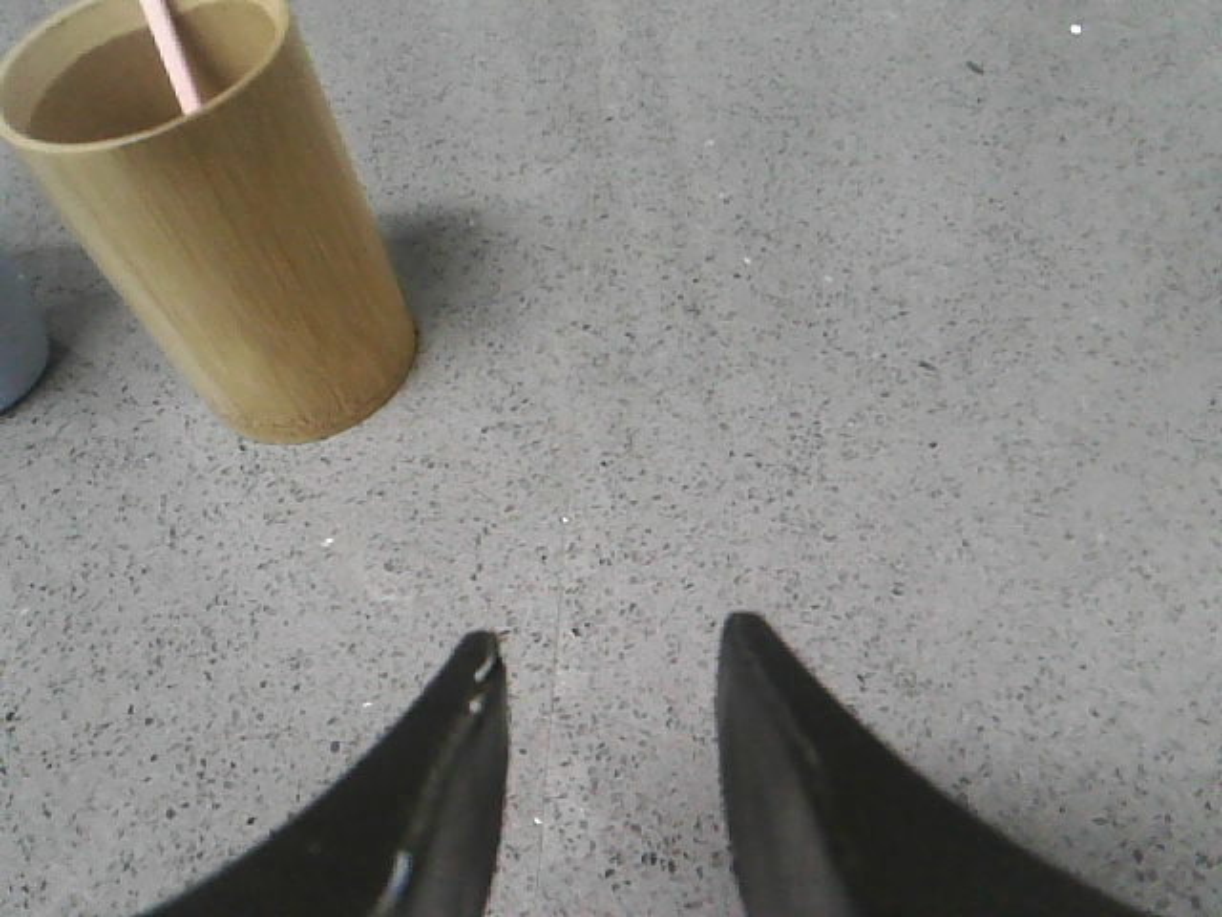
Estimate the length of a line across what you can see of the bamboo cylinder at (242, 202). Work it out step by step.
Real size ≈ 7.6 cm
Edges: (96, 263), (350, 159)
Size in the image = √((350 - 96)² + (263 - 159)²) = 274 px
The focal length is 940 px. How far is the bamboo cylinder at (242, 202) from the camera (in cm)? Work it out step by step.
Distance from the camera = focal length × real size / size in the image = 940 × 7.6 / 274 = 26.1 cm
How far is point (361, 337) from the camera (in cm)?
31.2
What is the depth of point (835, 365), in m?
0.33
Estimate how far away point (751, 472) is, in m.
0.31
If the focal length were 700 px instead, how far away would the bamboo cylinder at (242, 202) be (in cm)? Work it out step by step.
Distance from the camera = focal length × real size / size in the image = 700 × 7.6 / 274 = 19.4 cm
